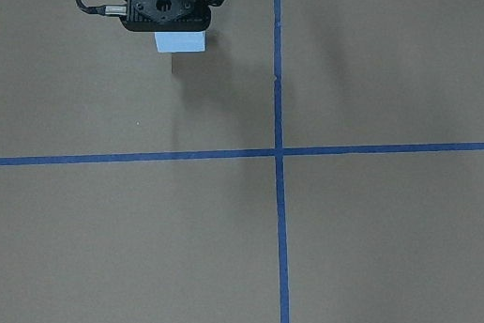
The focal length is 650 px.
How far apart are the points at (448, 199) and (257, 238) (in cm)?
24.4
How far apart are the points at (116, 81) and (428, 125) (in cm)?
42.0
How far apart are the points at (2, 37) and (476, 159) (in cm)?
65.8
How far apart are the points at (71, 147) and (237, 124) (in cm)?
21.0
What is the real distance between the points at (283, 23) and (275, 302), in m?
0.373
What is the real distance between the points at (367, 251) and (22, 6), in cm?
57.9
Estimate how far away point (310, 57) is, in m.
0.890
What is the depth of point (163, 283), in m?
0.761
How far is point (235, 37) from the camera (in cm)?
89.7
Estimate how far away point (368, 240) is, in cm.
79.6
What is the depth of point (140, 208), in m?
0.798
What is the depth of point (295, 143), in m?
0.839
